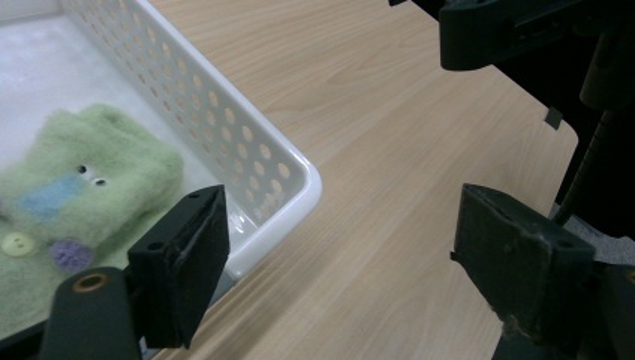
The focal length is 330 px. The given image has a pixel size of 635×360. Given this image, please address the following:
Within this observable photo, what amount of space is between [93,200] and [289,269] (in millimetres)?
121

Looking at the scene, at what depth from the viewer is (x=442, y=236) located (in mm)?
275

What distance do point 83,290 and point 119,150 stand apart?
0.135 m

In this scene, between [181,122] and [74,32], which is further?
[74,32]

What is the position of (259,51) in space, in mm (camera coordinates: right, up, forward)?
(-59, 130, 328)

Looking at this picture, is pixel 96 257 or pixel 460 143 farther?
pixel 460 143

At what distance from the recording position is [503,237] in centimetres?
7.4

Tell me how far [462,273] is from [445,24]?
0.211 meters

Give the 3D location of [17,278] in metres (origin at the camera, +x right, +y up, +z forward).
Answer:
(-0.129, -0.042, 0.139)

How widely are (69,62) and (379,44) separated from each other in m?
0.323

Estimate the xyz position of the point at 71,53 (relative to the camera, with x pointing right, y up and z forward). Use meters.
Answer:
(-0.194, 0.100, 0.253)

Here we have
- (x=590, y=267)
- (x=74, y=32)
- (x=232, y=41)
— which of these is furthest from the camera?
(x=232, y=41)

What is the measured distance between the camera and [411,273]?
24.7cm

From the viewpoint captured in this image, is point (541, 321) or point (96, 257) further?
point (96, 257)

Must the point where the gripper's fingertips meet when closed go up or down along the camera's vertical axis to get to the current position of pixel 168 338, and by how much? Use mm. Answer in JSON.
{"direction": "down", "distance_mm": 26}

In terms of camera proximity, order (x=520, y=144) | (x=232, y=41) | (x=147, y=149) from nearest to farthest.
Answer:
(x=147, y=149), (x=232, y=41), (x=520, y=144)

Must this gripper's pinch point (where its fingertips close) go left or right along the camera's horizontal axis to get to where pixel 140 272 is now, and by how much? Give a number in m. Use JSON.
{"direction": "left", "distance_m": 0.045}

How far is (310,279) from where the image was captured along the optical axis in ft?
0.721

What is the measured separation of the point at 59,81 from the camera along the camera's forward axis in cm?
23.7

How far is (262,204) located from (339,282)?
77 mm

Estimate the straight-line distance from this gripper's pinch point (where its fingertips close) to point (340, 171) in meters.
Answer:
0.166

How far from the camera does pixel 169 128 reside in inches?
9.59

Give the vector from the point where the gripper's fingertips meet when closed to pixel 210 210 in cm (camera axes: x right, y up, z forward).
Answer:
(-3.9, -0.1, -2.5)

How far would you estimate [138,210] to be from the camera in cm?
16.9

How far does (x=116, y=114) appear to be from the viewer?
0.182 meters

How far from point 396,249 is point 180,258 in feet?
0.687

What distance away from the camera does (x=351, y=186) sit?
0.273 meters
